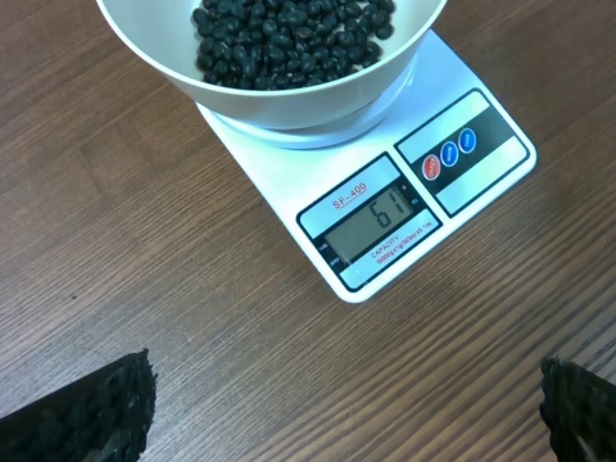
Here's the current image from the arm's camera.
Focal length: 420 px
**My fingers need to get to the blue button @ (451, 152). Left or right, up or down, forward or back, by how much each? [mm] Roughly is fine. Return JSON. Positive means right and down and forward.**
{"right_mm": 56, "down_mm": -5, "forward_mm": 177}

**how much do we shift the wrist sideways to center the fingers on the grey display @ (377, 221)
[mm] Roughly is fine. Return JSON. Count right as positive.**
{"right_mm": 12}

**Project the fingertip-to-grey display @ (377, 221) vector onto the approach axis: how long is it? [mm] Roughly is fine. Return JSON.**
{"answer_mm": 149}

